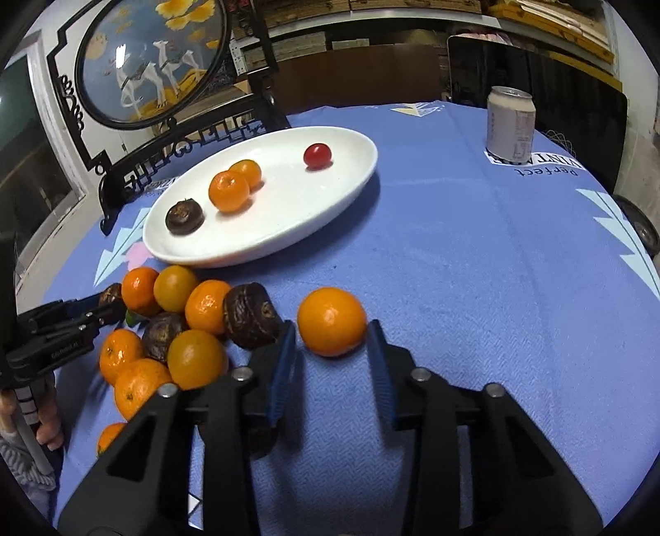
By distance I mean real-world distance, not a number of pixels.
The vector from the spot at pixel (x=203, y=146) to the spot at pixel (x=385, y=277) has a length of 40.7 cm.
The vector from the spot at pixel (x=321, y=191) to the spot at pixel (x=416, y=239) has a length of 10.4 cm.
The range from the camera to the spot at pixel (x=416, y=239) is 18.0 cm.
The actual distance between the spot at pixel (x=209, y=356) and the spot at pixel (x=392, y=132) is close to 36.1 cm.
Along the camera's viewing axis, the spot at pixel (x=533, y=166) is 22.2 cm out.
Of the spot at pixel (x=321, y=191) and the spot at pixel (x=392, y=132), the lower depth value goes to the spot at pixel (x=321, y=191).
When the spot at pixel (x=385, y=277) and the spot at pixel (x=203, y=146) are compared by camera distance, the farther is the spot at pixel (x=203, y=146).
